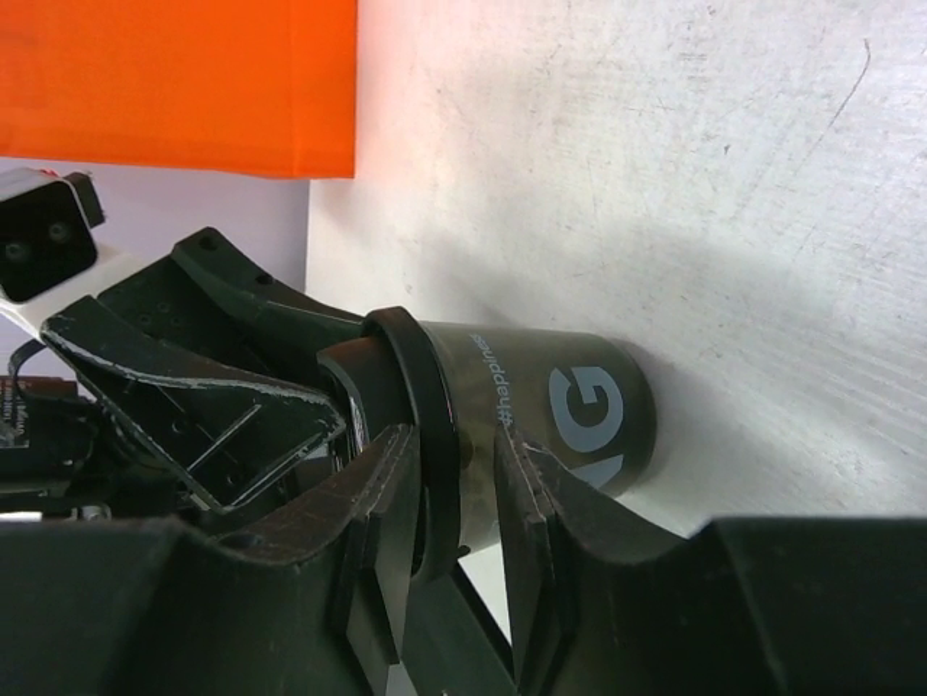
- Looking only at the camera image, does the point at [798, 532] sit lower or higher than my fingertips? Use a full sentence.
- In the camera image, the point at [798, 532] appears lower than the fingertips.
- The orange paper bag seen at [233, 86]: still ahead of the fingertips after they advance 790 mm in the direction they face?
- nope
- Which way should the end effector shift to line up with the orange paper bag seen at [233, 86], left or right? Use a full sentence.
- For alignment with the orange paper bag seen at [233, 86], the direction of travel is left.
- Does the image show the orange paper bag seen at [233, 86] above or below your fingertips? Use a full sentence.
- The orange paper bag seen at [233, 86] appears above the fingertips in the image.
